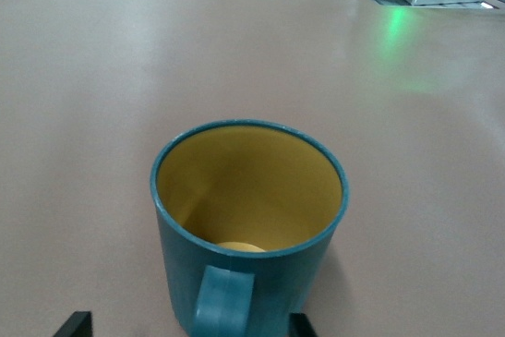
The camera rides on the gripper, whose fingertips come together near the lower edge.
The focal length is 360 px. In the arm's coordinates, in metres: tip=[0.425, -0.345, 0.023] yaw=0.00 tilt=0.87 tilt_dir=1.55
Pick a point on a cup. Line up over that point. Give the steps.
Cup: pixel (248, 228)
Spot straight below the gripper: (191, 321)
Error right in the image ≈ 0.032 m
Error up in the image ≈ 0.063 m
Image right, in the arm's axes = (cos(yaw), sin(yaw)) = (cos(0.00), sin(0.00)) = (1.000, 0.000)
Image up, in the arm's axes = (-sin(yaw), cos(yaw)) = (0.000, 1.000)
Move = error right × image right + error up × image up = 0.032 × (1.000, 0.000) + 0.063 × (0.000, 1.000) = (0.032, 0.063) m
Goal = tip + move = (0.425, -0.345) + (0.032, 0.063) = (0.457, -0.282) m
Length of the move = √(0.032² + 0.063²) = 0.071 m
Lined up already (within 0.02 m)? 0.071 ≥ 0.02, so no
